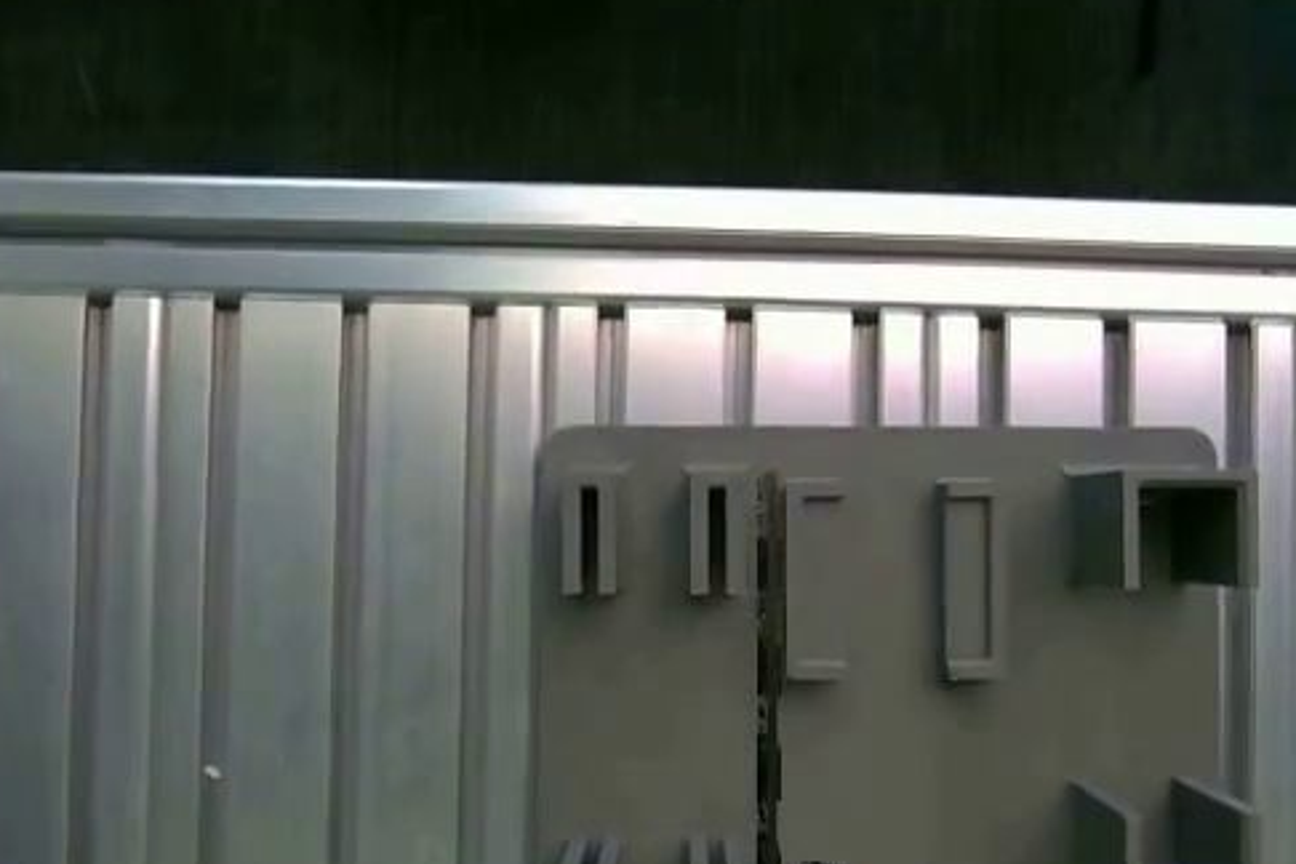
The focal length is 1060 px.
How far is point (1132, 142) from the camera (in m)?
1.138
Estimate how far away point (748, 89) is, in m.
1.118
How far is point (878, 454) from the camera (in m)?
0.321
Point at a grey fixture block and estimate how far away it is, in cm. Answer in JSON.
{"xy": [1172, 510], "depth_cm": 32.1}
